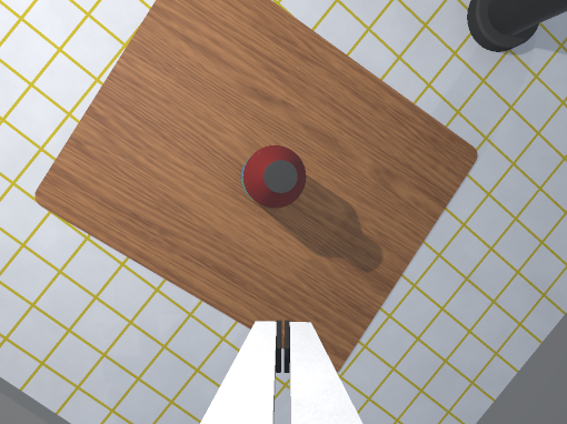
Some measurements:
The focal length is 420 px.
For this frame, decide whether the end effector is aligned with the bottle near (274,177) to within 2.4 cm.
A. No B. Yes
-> B
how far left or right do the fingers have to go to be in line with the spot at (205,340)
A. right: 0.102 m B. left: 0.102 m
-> B
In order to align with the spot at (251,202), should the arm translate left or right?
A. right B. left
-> B
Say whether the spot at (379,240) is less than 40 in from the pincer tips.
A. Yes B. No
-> A
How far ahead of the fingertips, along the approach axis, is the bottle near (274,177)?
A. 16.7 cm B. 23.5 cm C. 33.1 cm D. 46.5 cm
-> B
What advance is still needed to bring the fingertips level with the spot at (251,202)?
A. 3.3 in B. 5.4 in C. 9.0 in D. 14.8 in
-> D
